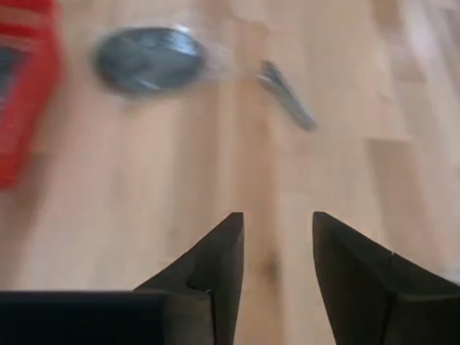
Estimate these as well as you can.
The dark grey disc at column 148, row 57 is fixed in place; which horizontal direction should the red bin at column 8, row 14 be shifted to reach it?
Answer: right
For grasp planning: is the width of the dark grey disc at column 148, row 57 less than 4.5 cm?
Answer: No.
